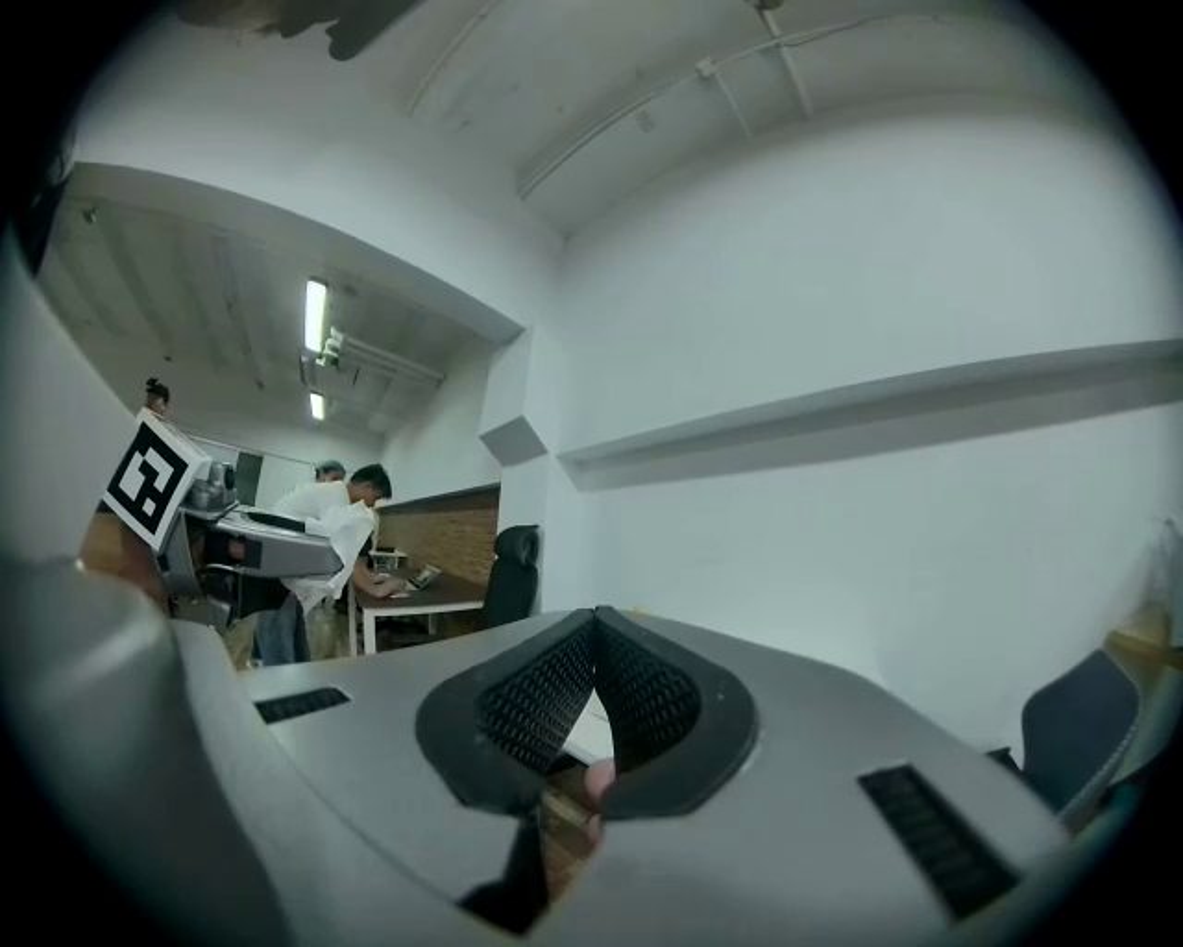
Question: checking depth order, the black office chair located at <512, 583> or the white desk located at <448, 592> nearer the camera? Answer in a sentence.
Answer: Comparing the black office chair located at <512, 583> and the white desk located at <448, 592>, the smaller distance from the camera belongs to the black office chair.

